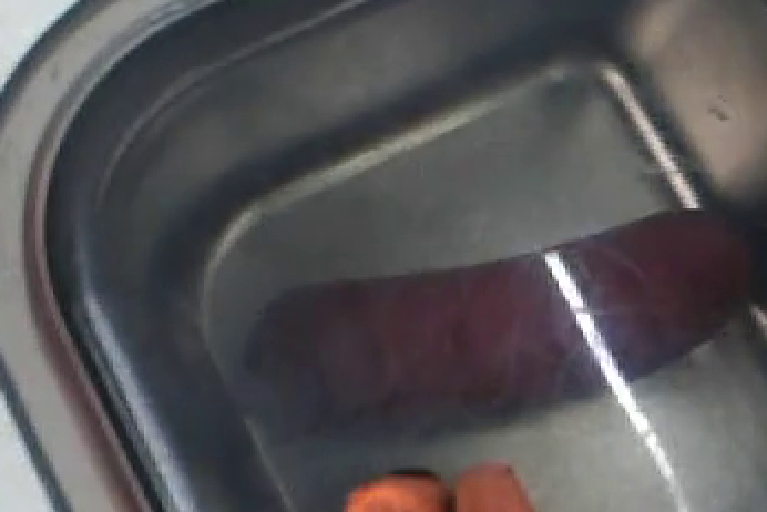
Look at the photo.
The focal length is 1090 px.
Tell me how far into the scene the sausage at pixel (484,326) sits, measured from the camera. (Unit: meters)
0.188

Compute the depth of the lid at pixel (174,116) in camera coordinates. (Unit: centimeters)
16.5

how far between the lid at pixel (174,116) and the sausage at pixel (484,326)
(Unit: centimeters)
6.3

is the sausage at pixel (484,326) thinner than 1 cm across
No

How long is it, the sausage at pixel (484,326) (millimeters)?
97

